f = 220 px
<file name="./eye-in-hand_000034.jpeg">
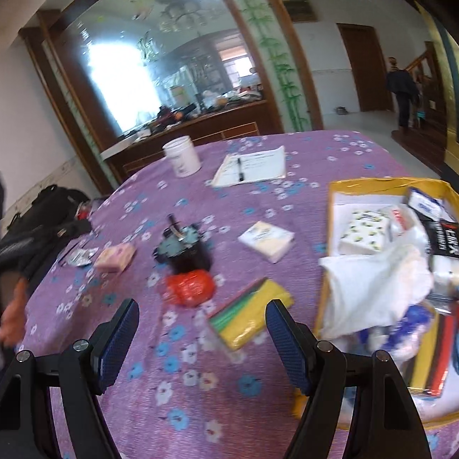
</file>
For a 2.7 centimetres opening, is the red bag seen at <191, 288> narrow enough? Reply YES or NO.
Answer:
NO
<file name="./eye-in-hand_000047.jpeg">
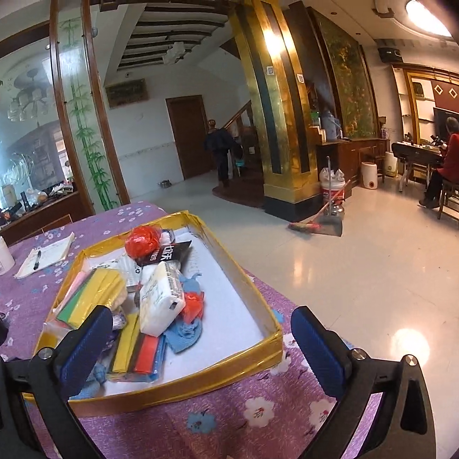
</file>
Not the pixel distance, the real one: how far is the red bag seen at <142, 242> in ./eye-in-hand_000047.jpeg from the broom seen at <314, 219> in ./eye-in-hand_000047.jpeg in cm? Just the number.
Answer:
190.9
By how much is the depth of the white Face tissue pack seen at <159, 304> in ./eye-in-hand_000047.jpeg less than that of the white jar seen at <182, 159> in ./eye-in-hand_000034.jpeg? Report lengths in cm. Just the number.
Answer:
41.5
